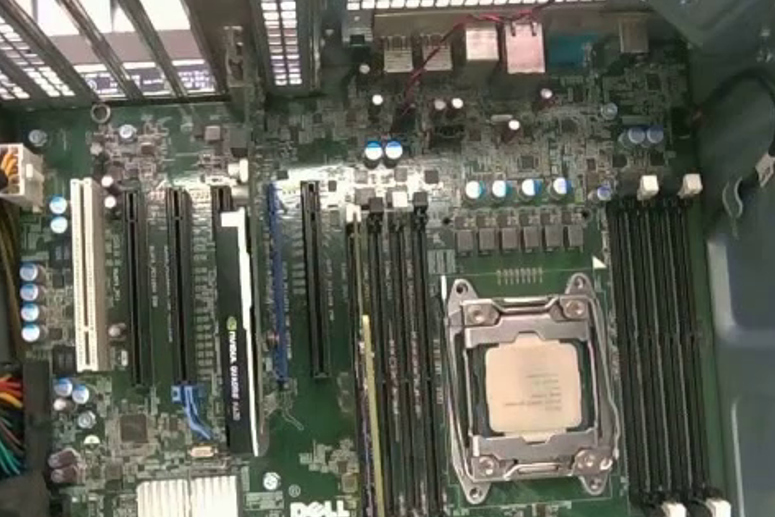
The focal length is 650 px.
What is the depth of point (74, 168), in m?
0.302
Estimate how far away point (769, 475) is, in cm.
27.8
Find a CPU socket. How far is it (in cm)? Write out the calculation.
Location: (532, 414)
Edge pixels: (523, 297), (538, 478)
Span in pixels = sqrt((538 - 523)**2 + (478 - 297)**2) = 182 px
Physical span ~ 8.3 cm
Distance from the camera = focal length * physical span / span in pixels = 650 * 8.3 / 182 = 29.6 cm
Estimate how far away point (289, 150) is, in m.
0.306
